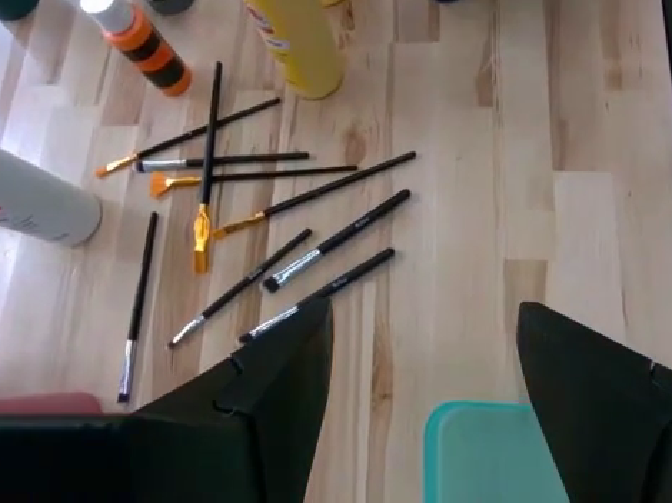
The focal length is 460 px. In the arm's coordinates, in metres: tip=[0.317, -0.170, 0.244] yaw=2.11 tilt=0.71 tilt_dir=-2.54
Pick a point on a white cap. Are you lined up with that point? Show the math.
White cap: pixel (116, 17)
Going straight down, the gripper lands at: (418, 391)
Error right in the picture ≈ -0.211 m
Error up in the picture ≈ 0.252 m
Picture right, in the arm's axes = (cos(yaw), sin(yaw)) = (cos(2.11), sin(2.11)) = (-0.513, 0.858)
Picture up, in the arm's axes = (-sin(yaw), cos(yaw)) = (-0.858, -0.513)
Move = error right × picture right + error up × picture up = -0.211 × (-0.513, 0.858) + 0.252 × (-0.858, -0.513) = (-0.108, -0.310) m
New position = tip + move = (0.317, -0.170) + (-0.108, -0.310) = (0.209, -0.480) m
Length of the move = √((-0.108)² + (-0.310)²) = 0.328 m
Lined up (within 0.02 m)? 0.328 ≥ 0.02, so no
